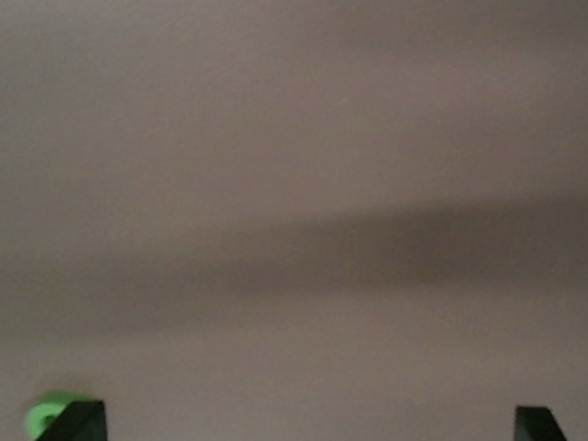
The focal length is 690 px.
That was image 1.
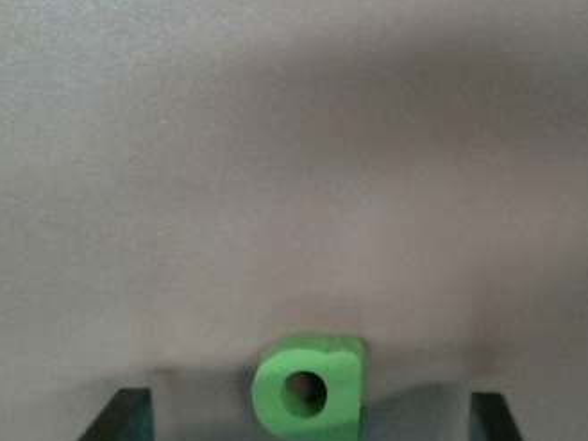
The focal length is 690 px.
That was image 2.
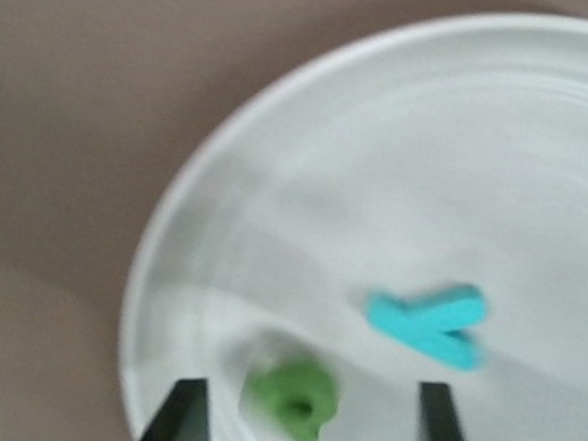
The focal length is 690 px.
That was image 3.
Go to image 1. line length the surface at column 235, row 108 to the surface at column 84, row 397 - 14 centimeters
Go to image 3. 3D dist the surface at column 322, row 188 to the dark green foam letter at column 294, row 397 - 7 centimeters
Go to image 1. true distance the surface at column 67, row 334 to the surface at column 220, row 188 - 9 centimeters
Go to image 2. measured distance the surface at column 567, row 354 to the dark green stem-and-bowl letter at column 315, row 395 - 6 centimeters
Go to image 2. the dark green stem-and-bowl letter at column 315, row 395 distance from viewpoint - 16 centimeters
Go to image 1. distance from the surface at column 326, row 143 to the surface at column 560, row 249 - 9 centimeters
